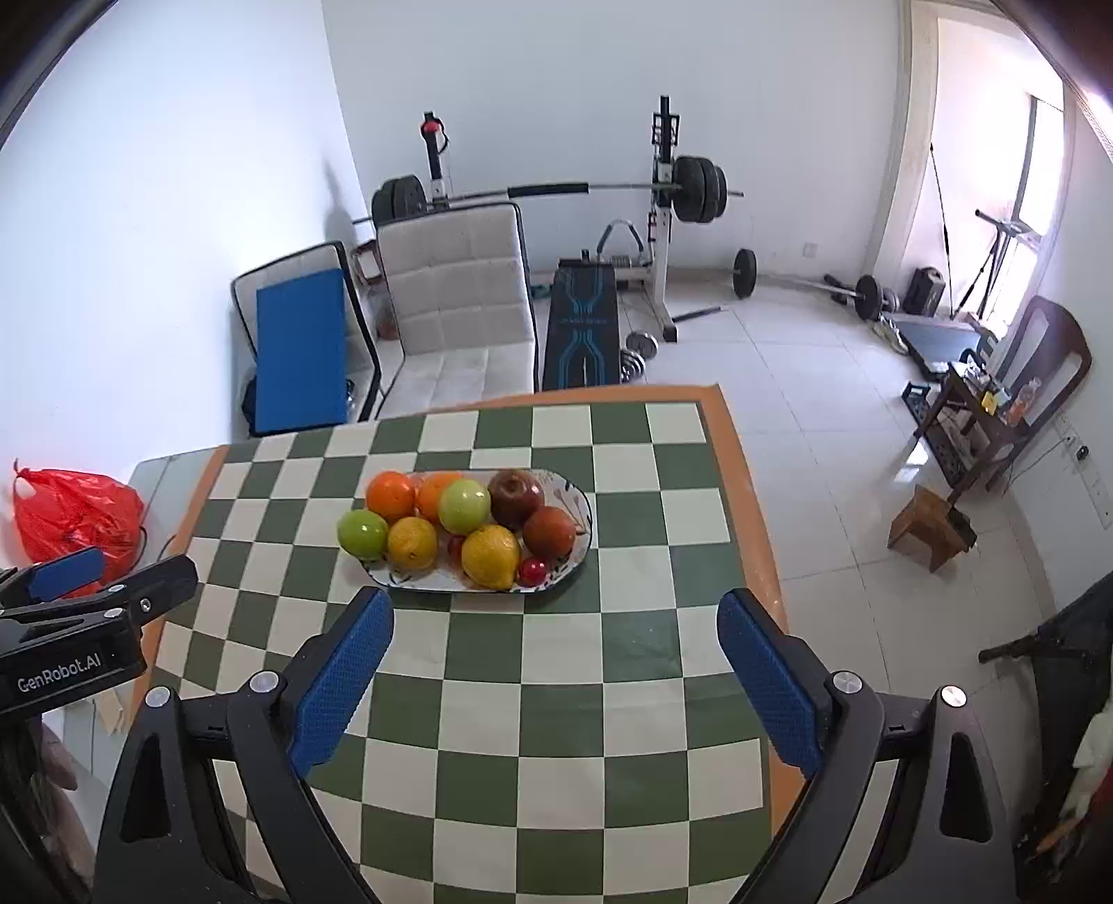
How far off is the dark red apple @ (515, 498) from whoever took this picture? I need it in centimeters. 45.8 centimeters
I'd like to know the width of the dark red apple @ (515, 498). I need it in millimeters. 61 millimeters
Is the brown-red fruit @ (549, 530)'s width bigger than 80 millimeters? no
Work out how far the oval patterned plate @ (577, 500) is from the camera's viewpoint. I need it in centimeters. 49.5 centimeters
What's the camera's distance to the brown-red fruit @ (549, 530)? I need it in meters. 0.436 meters
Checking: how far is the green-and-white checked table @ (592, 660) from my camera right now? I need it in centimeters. 40.6 centimeters
